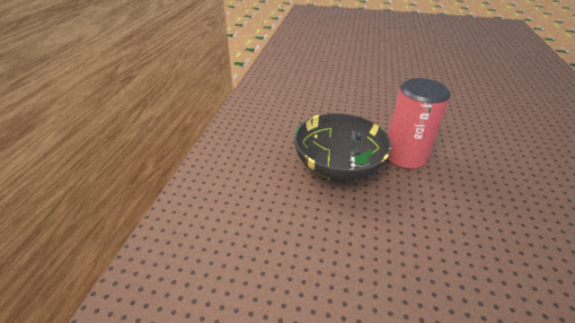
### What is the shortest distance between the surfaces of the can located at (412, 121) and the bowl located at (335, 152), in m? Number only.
0.011

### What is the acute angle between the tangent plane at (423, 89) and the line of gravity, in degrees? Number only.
90

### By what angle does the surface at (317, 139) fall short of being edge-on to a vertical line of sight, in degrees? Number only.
40

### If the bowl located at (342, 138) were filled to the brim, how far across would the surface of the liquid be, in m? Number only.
0.131

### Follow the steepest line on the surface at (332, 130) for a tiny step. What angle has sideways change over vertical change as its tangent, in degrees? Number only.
33

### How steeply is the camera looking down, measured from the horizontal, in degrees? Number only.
40

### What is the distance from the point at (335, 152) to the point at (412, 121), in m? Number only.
0.125

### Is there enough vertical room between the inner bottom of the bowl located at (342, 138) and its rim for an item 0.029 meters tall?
Yes.

